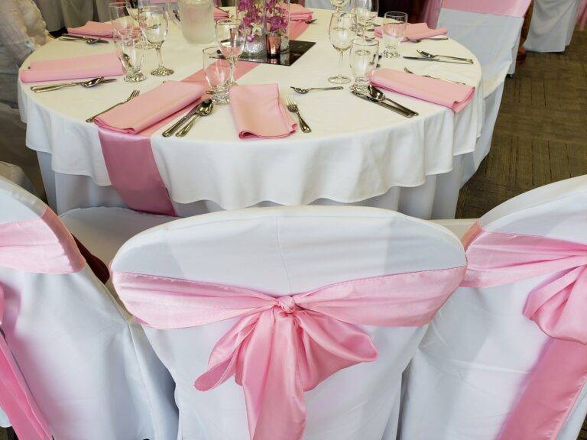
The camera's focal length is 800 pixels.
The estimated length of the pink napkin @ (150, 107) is 29 centimeters.
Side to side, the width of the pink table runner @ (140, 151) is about 31 centimeters.
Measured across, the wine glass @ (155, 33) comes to 7 centimeters.
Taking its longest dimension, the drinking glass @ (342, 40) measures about 21 centimeters.
